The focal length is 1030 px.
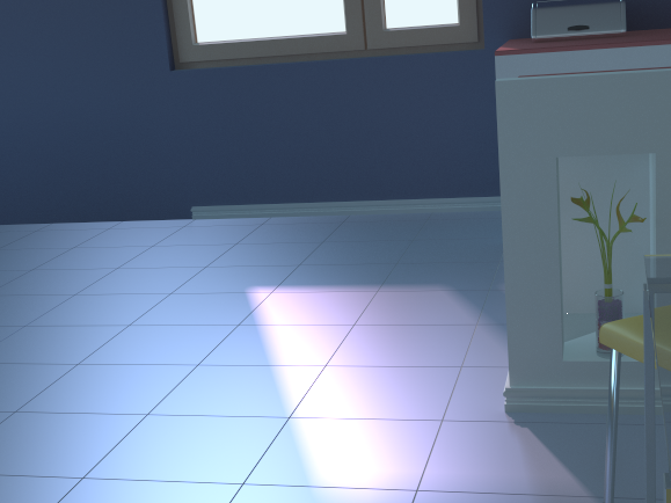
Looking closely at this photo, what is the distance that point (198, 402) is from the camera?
108 inches

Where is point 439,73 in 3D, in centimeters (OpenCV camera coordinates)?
(46, -78, 453)

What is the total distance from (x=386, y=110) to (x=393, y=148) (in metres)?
0.18

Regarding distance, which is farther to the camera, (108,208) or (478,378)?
(108,208)

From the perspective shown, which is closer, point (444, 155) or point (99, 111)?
point (444, 155)

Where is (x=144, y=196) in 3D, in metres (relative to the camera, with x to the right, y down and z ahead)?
(-0.93, -0.27, 5.04)

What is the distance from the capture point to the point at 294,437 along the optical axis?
2.47 m

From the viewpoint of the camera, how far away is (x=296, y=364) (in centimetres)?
295

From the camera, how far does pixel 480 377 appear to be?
8.95 feet

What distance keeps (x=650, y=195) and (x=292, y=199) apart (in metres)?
2.50

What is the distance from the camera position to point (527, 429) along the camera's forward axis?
2.39 m

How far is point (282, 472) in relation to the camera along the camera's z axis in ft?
7.53

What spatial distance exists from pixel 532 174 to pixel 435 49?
2340 mm

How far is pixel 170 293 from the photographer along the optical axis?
12.4 feet

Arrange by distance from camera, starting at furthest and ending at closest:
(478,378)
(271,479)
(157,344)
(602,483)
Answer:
1. (157,344)
2. (478,378)
3. (271,479)
4. (602,483)

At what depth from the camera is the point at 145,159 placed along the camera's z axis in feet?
16.4

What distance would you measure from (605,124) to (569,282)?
0.60m

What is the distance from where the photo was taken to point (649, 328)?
1565mm

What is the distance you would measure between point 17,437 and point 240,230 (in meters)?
2.18

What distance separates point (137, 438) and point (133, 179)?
2.66 m

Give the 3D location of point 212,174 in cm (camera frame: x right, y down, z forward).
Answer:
(-59, -37, 492)

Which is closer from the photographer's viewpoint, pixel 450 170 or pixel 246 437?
pixel 246 437

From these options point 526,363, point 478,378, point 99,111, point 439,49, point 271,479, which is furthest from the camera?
point 99,111
